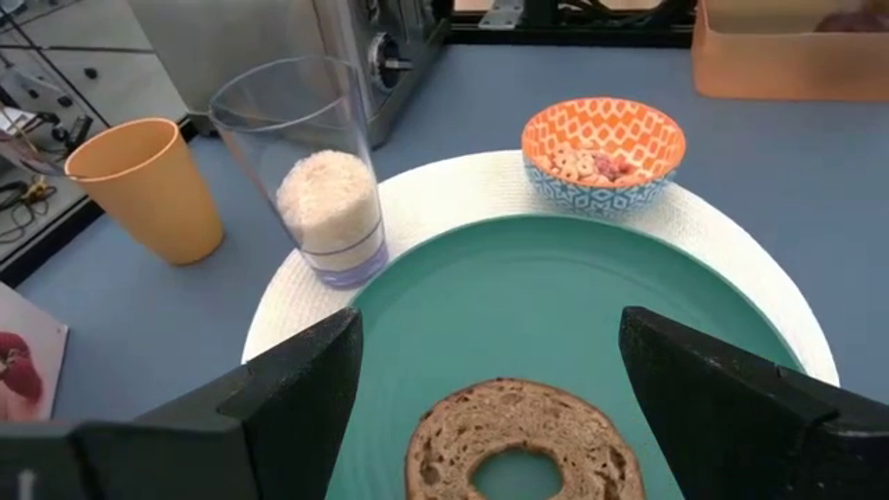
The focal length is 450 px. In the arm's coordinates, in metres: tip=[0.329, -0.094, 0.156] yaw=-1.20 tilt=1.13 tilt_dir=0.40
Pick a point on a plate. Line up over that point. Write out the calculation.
Plate: at (557, 300)
Where the gripper would land: below the picture
Gap right in the picture ≈ 0.053 m
Gap up in the picture ≈ 0.130 m
Picture right, in the arm's axes = (cos(yaw), sin(yaw)) = (cos(-1.20), sin(-1.20)) = (0.362, -0.932)
Picture up, in the arm's axes = (-sin(yaw), cos(yaw)) = (0.932, 0.362)
Move = gap right * picture right + gap up * picture up = 0.053 * (0.362, -0.932) + 0.130 * (0.932, 0.362) = (0.140, -0.002) m
Goal = tip + move = (0.329, -0.094) + (0.140, -0.002) = (0.469, -0.096) m
Length of the move = sqrt(0.140^2 + (-0.002)^2) = 0.140 m
Lined up before moving (within 0.02 m)? 0.140 >= 0.02, so no
